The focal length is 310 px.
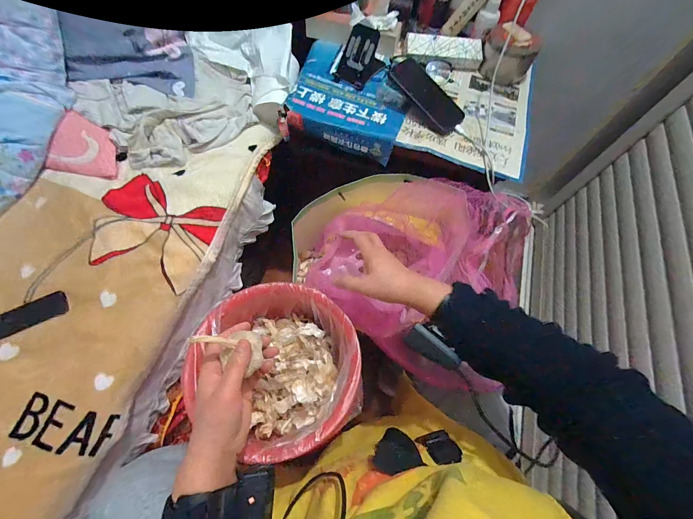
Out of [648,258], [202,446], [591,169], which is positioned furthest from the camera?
[591,169]

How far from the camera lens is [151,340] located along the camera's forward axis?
0.501 meters

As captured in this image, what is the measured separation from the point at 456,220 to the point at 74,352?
0.671 meters

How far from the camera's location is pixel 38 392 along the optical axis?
449mm

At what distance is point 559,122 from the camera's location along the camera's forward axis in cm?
87.0

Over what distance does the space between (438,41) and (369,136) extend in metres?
0.281

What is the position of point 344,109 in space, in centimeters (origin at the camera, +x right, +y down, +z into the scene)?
(-0.5, -29.1, 59.7)

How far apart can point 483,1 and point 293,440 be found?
860 mm

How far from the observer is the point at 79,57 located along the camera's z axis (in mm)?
601

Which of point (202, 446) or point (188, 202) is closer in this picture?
point (202, 446)

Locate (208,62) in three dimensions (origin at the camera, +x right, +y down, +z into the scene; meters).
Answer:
(-0.304, -0.433, 0.674)

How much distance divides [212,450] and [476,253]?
45.6 cm

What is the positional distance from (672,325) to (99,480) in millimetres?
741

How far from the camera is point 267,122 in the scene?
0.664 m

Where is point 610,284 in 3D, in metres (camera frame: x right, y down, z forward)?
(0.361, 0.034, 0.420)

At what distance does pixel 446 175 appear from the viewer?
0.585 m

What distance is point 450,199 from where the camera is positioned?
1.937ft

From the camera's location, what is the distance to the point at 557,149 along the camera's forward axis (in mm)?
905

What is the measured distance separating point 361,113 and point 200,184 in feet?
1.114

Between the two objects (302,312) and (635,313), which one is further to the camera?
(302,312)

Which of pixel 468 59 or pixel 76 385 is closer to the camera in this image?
pixel 76 385

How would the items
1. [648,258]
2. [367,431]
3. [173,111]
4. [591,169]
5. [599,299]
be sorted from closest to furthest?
[648,258] < [599,299] < [367,431] < [173,111] < [591,169]

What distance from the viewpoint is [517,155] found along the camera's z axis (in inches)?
22.51
